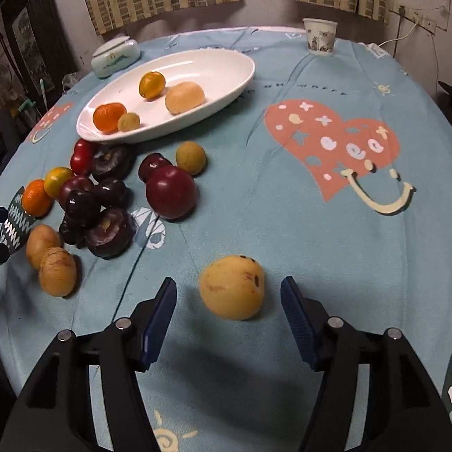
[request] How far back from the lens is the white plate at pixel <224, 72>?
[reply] 25.1 centimetres
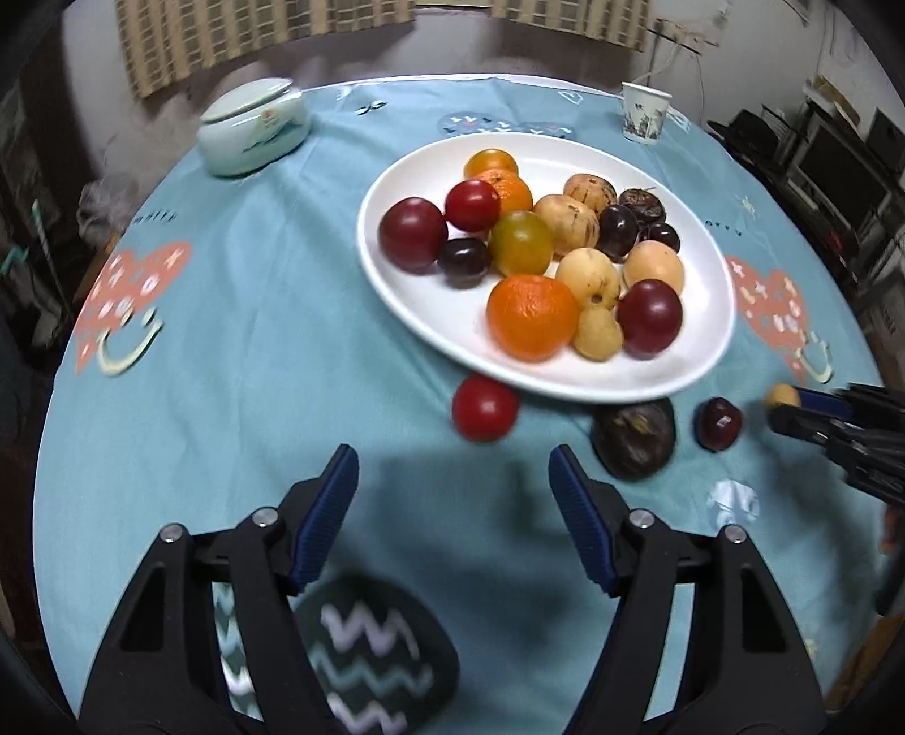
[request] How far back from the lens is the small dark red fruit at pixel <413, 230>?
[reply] 17.5 centimetres
